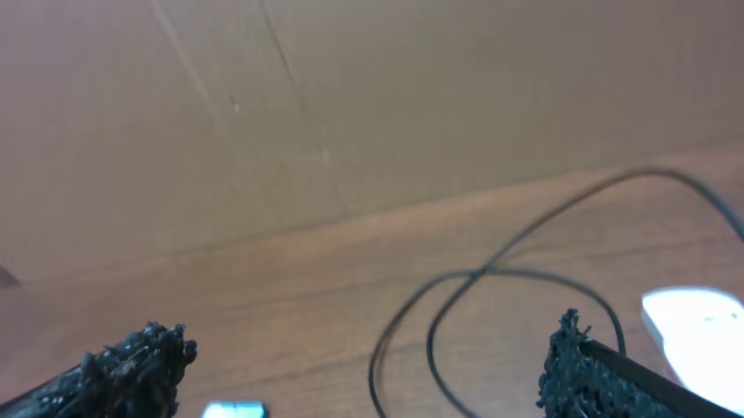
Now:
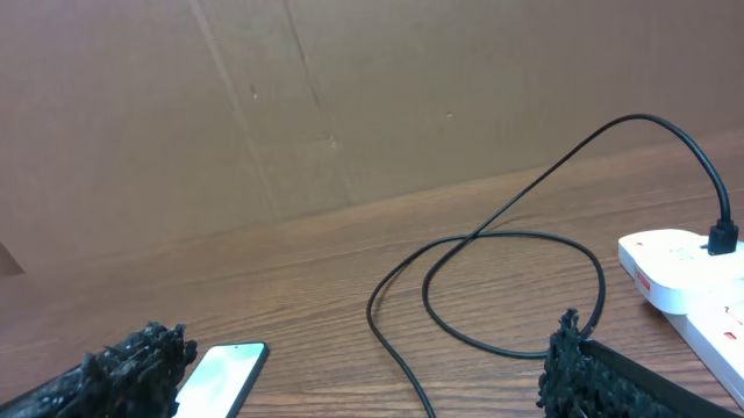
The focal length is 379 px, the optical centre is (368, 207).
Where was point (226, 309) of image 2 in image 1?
[223, 352]
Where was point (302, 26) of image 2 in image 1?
[282, 30]
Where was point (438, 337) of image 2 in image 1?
[445, 412]
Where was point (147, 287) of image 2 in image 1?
[142, 314]
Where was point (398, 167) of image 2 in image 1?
[397, 179]
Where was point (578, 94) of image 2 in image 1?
[597, 100]
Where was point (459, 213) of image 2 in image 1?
[465, 237]
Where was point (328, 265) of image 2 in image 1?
[327, 300]
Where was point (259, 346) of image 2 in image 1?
[259, 410]
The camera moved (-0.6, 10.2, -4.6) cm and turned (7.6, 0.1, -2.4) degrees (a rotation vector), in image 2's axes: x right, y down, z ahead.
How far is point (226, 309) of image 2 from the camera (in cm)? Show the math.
Match in image 1: (223, 352)
Lens distortion: small
With the camera's turn undone = (223, 352) rotated by (-7.6, -0.1, 2.4) degrees = (206, 406)
Shift in y = 406 − 309 = 97 px
Pixels from centre = 406 − 207 = 199 px
Depth = (focal length × move down − pixels from centre × move ahead) ÷ shift = (379 × 10.2 − 199 × (-4.6)) ÷ 97 = (3865.8 − (-915.4)) ÷ 97 = 4781.2 ÷ 97 = 49.3 cm
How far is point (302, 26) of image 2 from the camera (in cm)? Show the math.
Match in image 1: (282, 30)
Lens distortion: small
With the camera's turn undone = (282, 30) rotated by (-7.6, -0.1, 2.4) degrees = (292, 85)
Shift in y = 85 − 26 = 59 px
Pixels from centre = 85 − 207 = -122 px
Depth = (focal length × move down − pixels from centre × move ahead) ÷ shift = (379 × 10.2 − (-122) × (-4.6)) ÷ 59 = (3865.8 − 561.2) ÷ 59 = 3304.6 ÷ 59 = 56.0 cm
